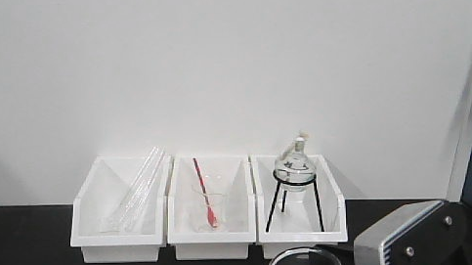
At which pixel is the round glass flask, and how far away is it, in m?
(295, 170), 0.915 m
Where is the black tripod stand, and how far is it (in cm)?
(315, 178), 96.4 cm
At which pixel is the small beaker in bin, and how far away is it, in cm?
(219, 203), 99.3 cm
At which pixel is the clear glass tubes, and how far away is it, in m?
(133, 219), 0.966 m
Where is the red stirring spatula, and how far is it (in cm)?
(213, 221), 96.0 cm
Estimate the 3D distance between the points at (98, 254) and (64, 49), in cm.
39.5
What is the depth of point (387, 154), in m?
1.028
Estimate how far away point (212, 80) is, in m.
0.950
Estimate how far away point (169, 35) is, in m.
0.913
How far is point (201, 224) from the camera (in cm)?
96.7
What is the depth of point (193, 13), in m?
0.896
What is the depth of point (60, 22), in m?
0.901
